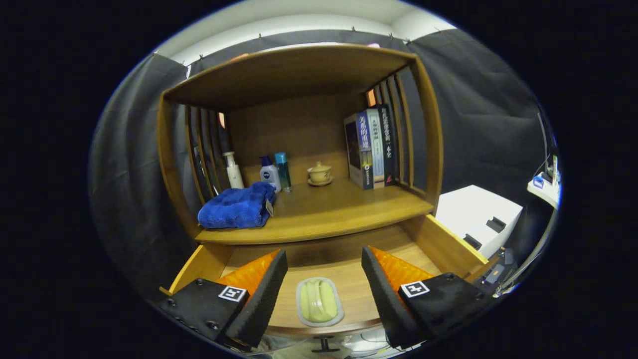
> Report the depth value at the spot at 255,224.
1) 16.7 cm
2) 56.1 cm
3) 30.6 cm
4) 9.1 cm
3) 30.6 cm
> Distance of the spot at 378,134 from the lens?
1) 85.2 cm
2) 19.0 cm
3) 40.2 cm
3) 40.2 cm
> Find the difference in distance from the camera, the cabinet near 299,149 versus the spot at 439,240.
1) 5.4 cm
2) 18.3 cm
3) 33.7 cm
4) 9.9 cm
3) 33.7 cm
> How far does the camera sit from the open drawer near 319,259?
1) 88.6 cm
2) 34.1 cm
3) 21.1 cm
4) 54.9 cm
2) 34.1 cm
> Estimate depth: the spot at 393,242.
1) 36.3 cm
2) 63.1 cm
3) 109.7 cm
1) 36.3 cm
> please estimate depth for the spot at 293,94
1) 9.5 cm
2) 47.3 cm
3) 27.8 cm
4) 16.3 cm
2) 47.3 cm
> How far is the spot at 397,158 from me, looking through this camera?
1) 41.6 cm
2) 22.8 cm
1) 41.6 cm
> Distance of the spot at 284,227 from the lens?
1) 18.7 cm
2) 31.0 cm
2) 31.0 cm
